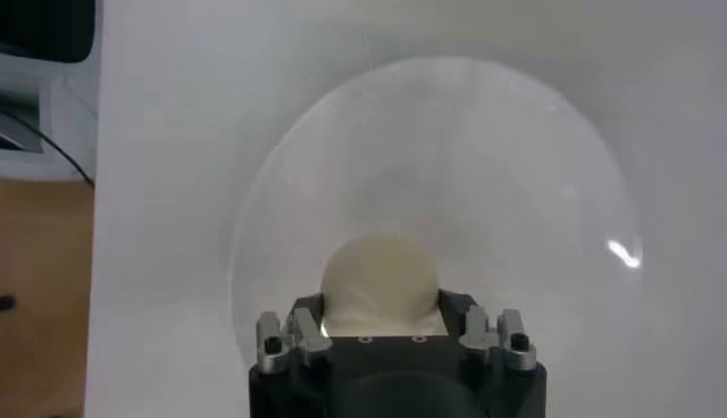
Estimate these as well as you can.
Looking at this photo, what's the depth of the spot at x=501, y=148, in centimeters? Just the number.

28.5

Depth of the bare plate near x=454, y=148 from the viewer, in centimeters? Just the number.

28.1

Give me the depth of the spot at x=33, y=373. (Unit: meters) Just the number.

0.836

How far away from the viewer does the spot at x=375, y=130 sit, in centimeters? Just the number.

26.1

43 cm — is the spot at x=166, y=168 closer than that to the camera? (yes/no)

yes

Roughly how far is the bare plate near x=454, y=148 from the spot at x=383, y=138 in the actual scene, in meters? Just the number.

0.057

